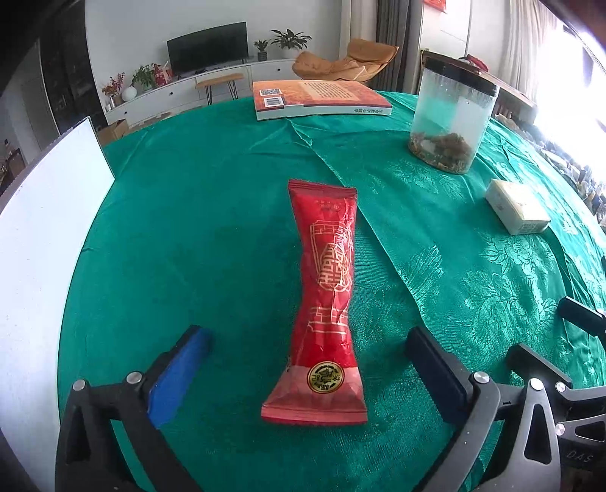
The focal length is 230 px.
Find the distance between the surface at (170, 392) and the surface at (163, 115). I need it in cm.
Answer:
280.1 cm
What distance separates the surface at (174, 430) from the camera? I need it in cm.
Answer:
7.8 cm
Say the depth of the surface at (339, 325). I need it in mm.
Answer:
87 mm
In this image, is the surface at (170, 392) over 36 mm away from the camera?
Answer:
yes
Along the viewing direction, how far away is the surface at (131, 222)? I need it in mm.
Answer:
163 mm
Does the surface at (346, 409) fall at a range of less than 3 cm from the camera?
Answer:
no
